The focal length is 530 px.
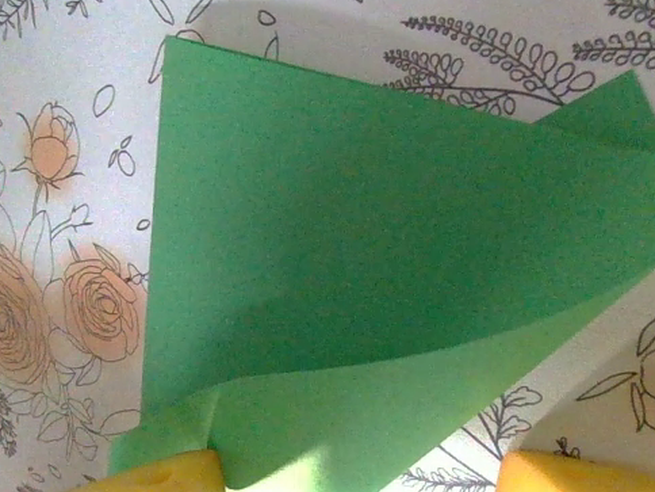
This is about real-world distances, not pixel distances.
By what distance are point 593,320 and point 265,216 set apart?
5.8 centimetres

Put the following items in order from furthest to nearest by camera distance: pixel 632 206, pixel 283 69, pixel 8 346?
pixel 8 346 → pixel 283 69 → pixel 632 206

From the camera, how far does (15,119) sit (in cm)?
13.3

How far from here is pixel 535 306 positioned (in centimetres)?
7.7

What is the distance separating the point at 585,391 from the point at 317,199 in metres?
0.053

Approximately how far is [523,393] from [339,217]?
0.042 metres

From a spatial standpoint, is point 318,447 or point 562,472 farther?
point 318,447

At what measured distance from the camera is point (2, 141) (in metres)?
0.137

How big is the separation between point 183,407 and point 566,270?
0.085 metres

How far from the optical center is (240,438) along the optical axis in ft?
0.343

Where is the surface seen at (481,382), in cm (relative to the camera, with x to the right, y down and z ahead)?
(2.5, 2.2, 8.4)

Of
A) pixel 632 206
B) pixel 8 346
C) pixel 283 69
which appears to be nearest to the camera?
pixel 632 206

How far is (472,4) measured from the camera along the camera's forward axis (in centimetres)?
7.7

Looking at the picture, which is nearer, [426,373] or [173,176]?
[426,373]

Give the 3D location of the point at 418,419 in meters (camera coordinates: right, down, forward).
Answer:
(0.016, 0.030, 0.088)

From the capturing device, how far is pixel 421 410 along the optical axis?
8.8 cm

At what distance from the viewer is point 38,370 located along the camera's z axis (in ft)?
0.490

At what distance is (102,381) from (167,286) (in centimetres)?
4.0

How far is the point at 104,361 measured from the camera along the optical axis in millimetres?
134

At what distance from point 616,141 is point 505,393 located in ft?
0.140

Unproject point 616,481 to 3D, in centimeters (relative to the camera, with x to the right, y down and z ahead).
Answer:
(4.1, 3.4, 7.1)

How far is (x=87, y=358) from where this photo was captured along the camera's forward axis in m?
0.137
